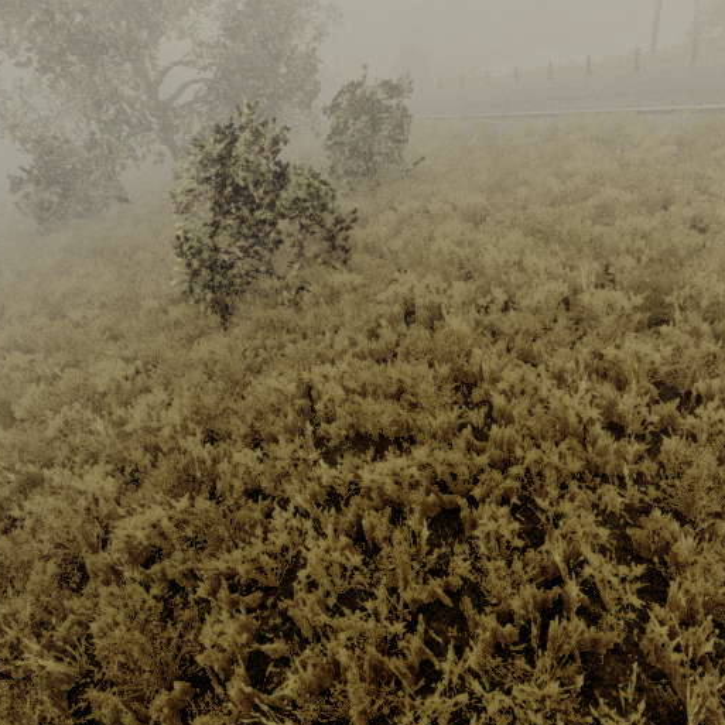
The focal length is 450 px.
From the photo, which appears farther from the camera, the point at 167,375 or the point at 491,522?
the point at 167,375

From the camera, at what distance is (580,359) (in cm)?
499

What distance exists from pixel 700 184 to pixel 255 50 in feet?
45.9

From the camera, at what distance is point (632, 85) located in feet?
55.0

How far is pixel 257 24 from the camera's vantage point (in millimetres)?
15328

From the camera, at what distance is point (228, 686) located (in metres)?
3.21

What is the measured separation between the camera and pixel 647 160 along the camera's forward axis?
31.7 feet

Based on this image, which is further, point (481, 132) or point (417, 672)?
point (481, 132)

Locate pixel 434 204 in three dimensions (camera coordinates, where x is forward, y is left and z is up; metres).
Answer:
(9.78, -1.59, 3.51)

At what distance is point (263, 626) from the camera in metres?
3.75

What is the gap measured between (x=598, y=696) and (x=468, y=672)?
0.80 metres

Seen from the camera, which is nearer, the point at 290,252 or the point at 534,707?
the point at 534,707

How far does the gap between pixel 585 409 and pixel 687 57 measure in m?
23.9

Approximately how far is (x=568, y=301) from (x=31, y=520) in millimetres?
7127

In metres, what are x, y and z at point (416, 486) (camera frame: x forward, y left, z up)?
(4.26, -0.50, -1.14)

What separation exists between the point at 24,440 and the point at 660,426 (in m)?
7.39

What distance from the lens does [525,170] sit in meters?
11.3

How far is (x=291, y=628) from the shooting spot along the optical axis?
12.2 feet

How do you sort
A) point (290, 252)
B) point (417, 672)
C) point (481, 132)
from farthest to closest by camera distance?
point (481, 132) → point (290, 252) → point (417, 672)

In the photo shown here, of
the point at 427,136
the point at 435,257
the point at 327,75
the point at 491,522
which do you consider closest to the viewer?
the point at 491,522

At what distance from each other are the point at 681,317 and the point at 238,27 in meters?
14.9

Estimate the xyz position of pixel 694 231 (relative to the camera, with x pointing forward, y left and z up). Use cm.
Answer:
(713, -535, 213)
